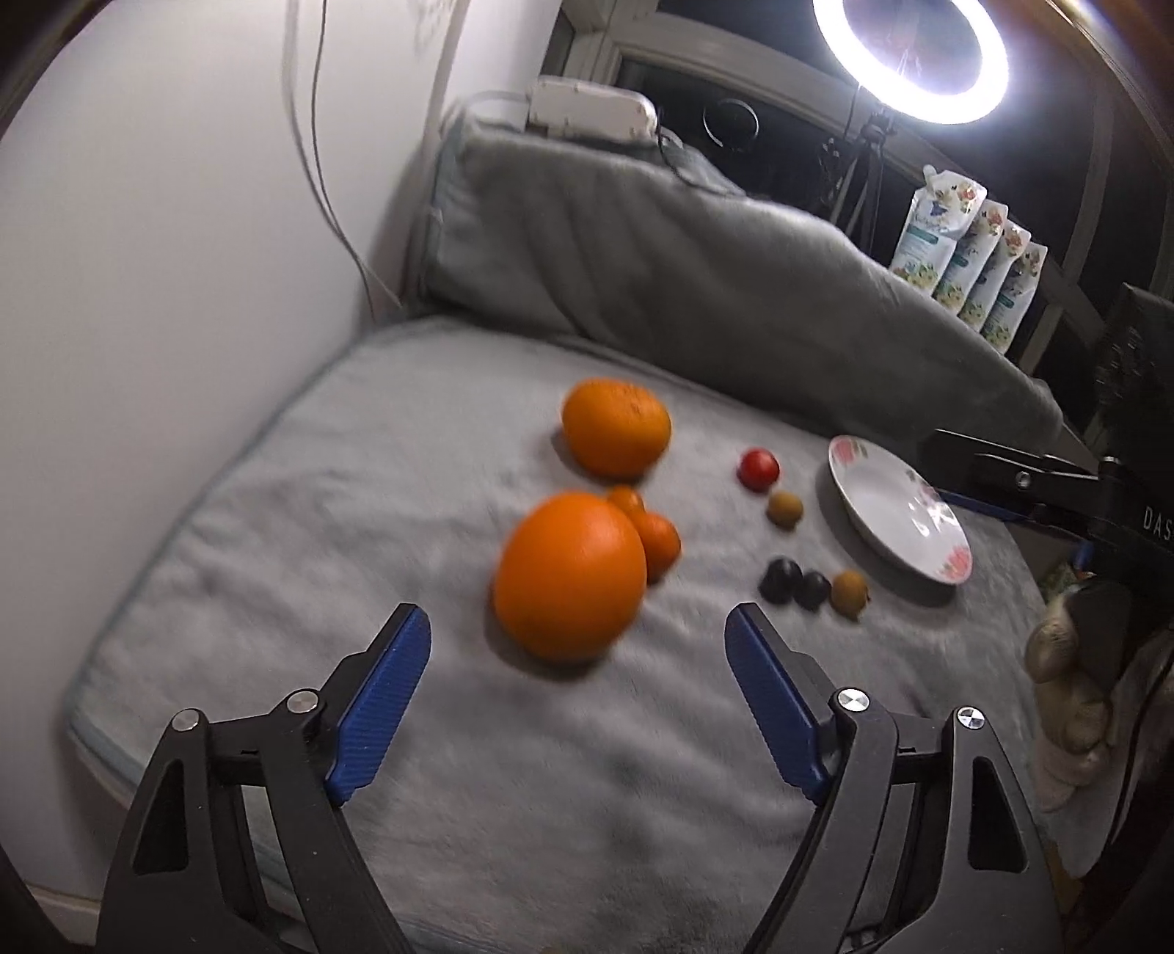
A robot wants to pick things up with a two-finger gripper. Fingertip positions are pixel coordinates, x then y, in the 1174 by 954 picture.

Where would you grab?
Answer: [[745, 494], [818, 530]]

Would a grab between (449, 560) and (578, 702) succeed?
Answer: No

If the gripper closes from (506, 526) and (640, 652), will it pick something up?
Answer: Yes

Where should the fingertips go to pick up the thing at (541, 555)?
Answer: [[480, 552], [659, 620]]

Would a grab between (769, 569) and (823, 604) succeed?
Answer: No

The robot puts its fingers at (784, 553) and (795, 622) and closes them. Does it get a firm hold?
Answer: Yes

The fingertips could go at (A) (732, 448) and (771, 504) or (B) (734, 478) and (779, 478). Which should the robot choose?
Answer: B

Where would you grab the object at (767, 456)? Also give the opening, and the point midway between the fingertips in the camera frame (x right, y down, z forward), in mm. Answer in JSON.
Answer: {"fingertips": [[727, 457], [784, 494]], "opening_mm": 54, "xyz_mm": [138, -9, 332]}

